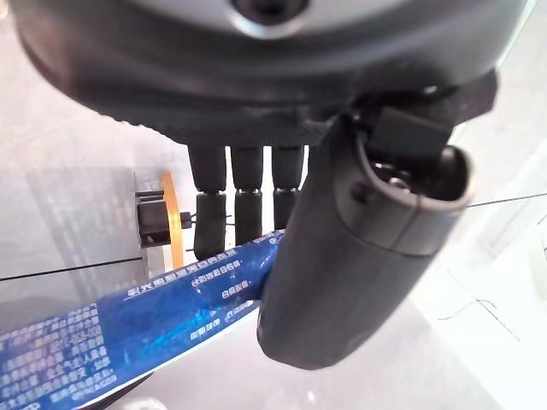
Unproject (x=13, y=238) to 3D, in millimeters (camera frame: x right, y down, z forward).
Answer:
(-372, 36, 364)

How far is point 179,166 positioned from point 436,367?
40.79 inches

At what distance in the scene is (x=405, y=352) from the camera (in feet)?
2.866

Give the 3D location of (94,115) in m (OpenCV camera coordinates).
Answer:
(-0.216, -0.117, 0.310)

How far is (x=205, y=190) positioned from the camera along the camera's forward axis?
0.489 ft

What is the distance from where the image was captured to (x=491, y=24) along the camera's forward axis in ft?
0.127

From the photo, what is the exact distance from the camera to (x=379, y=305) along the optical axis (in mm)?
62

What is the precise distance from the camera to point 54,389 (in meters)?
0.085

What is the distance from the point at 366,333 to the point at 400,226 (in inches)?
1.37

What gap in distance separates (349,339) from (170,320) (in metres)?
0.073

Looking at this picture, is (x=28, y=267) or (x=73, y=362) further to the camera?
(x=28, y=267)

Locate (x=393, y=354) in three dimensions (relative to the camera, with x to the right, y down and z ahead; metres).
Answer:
(0.395, 0.470, 0.859)

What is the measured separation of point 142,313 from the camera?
107mm

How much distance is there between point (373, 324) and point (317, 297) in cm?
1.6

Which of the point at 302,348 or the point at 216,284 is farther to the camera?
the point at 216,284

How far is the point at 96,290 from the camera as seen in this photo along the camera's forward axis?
1.564ft

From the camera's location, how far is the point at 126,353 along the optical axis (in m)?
0.096

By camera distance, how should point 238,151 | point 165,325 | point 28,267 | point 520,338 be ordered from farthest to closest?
point 520,338
point 28,267
point 238,151
point 165,325

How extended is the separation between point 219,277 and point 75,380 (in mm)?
60

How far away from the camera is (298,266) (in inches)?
2.65

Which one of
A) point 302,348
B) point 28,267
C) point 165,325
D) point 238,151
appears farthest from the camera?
point 28,267

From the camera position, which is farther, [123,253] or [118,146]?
[123,253]

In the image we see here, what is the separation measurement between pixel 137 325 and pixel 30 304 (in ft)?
1.688
